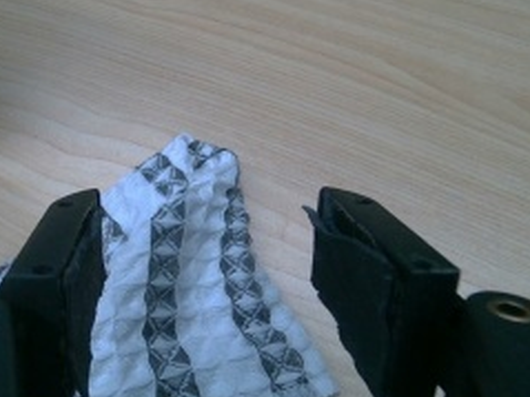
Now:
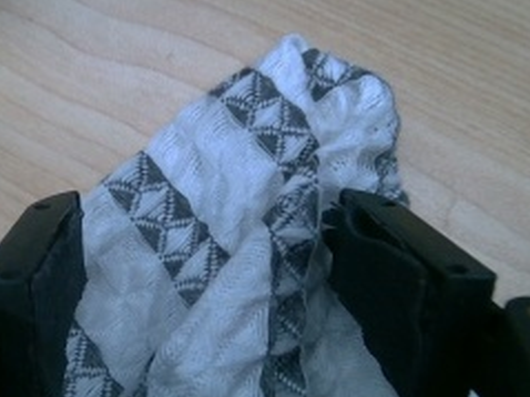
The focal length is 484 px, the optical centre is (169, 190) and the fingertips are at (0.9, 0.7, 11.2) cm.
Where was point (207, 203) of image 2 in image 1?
[129, 225]
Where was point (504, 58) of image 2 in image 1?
[320, 141]
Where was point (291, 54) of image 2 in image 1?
[180, 143]
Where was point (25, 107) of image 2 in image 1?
[31, 186]
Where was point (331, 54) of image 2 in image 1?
[207, 142]
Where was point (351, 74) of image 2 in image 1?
[215, 151]
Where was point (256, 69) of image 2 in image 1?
[160, 153]
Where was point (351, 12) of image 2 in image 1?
[228, 121]
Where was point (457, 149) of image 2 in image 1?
[290, 194]
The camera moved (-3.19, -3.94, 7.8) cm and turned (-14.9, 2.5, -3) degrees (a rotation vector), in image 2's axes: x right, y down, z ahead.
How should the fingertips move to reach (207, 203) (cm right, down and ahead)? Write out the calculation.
Match in image 1: (129, 225)
Lens distortion: small
Without the rotation = (129, 225) rotated by (14.9, -2.5, 3) degrees = (108, 95)
Shift in y = 95 - 203 = -108 px
Pixels from centre = 95 - 190 = -95 px
Depth = (focal length · move down - pixels from centre · move ahead) / shift = (484 · (-3.94) - (-95) · 7.8) / (-108) = (-1906.96 - (-741)) / (-108) = -1165.96 / (-108) = 10.8 cm
Right of the camera = (x - centre x) · depth / focal length = (207 - 169) · 10.8 / 484 = 0.8 cm
Down from the camera = (y - centre y) · depth / focal length = (203 - 190) · 10.8 / 484 = 0.3 cm
Offset = (right, down, depth) - fingertips = (0.8, 0.3, 10.8) - (0.9, 0.7, 11.2) = (-0.1, -0.4, -0.4) cm
Between the fingers? yes
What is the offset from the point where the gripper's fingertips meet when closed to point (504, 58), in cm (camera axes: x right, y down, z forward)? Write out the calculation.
Match in image 1: (320, 141)
Lens distortion: small
Without the rotation = (320, 141) rotated by (14.9, -2.5, 3) degrees = (311, 17)
Shift in x = 311 - 504 = -193 px
Pixels from centre = 311 - 169 = 142 px
Depth = (focal length · move right - pixels from centre · move ahead) / shift = (484 · (-3.19) - 142 · 7.8) / (-193) = (-1543.96 - 1107.6) / (-193) = -2651.56 / (-193) = 13.7 cm
Right of the camera = (x - centre x) · depth / focal length = (504 - 169) · 13.7 / 484 = 9.5 cm
Down from the camera = (y - centre y) · depth / focal length = (58 - 190) · 13.7 / 484 = -3.7 cm
Offset = (right, down, depth) - fingertips = (9.5, -3.7, 13.7) - (0.9, 0.7, 11.2) = (8.6, -4.4, 2.5) cm
Between the fingers? no
